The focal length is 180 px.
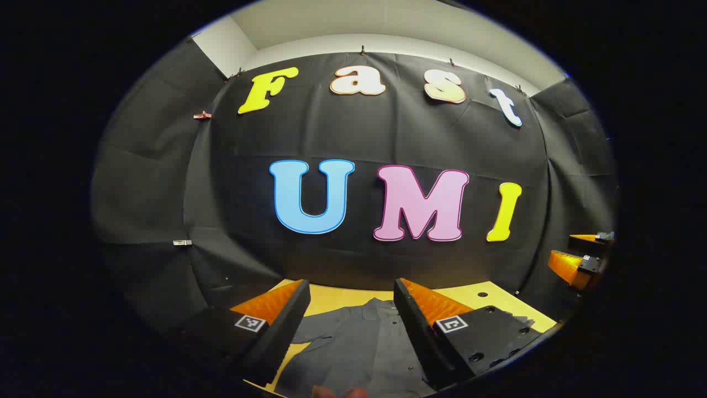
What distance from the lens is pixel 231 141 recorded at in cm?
64.2

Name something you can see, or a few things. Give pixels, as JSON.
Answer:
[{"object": "shirt", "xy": [353, 348]}]

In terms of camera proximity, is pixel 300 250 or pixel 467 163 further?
pixel 300 250

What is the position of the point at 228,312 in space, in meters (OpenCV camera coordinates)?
(-0.071, 0.071, 0.062)

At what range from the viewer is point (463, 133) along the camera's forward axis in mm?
558

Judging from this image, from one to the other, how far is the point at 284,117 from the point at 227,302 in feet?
3.483

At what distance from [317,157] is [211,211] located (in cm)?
59.4

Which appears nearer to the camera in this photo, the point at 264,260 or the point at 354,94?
the point at 354,94

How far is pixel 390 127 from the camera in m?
0.602

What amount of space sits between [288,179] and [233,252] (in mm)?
514

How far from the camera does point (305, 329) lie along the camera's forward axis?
41.4 cm

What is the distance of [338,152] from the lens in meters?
0.630

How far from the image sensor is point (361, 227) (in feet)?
2.134

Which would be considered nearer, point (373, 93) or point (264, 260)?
point (373, 93)

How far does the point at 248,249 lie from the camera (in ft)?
2.370

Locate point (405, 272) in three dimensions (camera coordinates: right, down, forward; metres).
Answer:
(0.222, 0.334, 0.670)

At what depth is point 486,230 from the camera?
1.896 feet

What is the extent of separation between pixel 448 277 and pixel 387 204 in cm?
47.1
